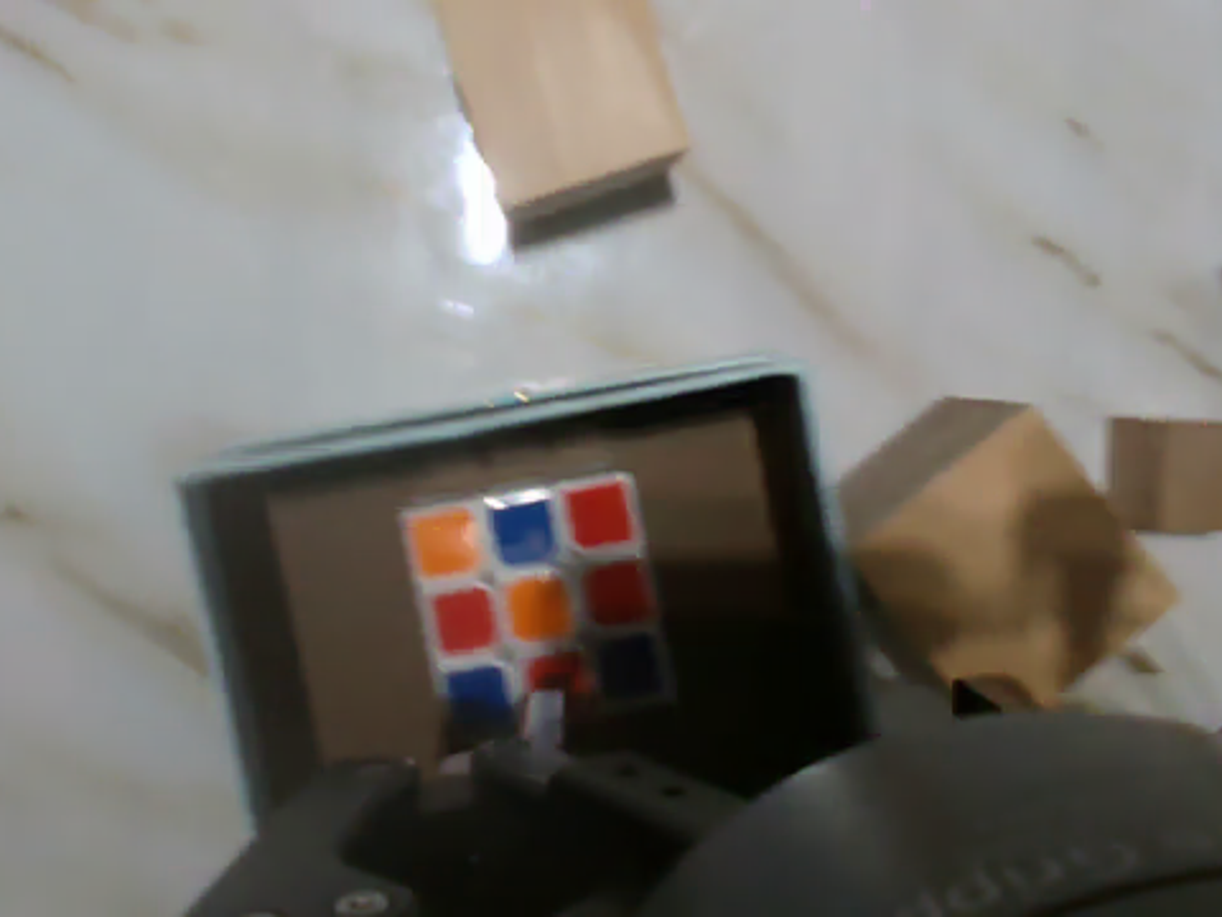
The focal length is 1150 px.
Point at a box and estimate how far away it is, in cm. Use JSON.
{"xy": [1006, 551], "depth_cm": 27.8}
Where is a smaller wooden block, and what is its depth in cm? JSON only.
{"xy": [1187, 472], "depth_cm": 31.3}
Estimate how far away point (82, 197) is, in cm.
32.1
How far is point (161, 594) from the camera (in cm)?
33.1
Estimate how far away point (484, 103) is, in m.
0.28
